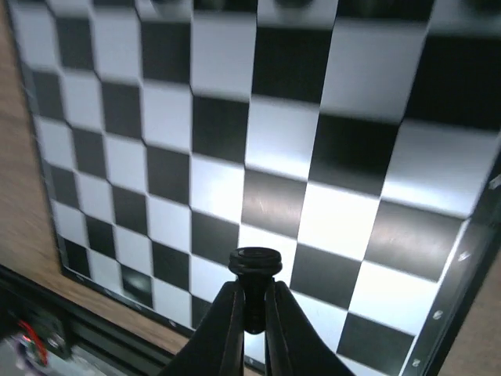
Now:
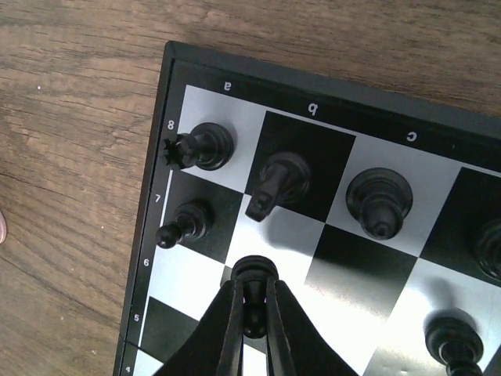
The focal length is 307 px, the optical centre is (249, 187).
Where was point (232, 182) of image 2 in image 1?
out of view
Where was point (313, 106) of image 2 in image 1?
out of view
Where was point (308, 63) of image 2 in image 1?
out of view
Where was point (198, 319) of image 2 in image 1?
[52, 67]
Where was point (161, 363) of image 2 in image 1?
[49, 121]
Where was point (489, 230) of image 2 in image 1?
out of view
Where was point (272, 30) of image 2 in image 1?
out of view
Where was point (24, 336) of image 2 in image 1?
out of view
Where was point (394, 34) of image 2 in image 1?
out of view
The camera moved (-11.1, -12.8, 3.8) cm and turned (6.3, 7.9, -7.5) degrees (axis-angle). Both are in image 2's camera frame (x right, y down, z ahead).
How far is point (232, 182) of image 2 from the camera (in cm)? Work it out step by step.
Same point in image 1: out of view, so can't triangulate
Estimated depth ≈ 11.6 cm
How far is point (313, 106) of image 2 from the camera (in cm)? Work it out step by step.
Same point in image 1: out of view, so can't triangulate
Estimated depth ≈ 10.1 cm
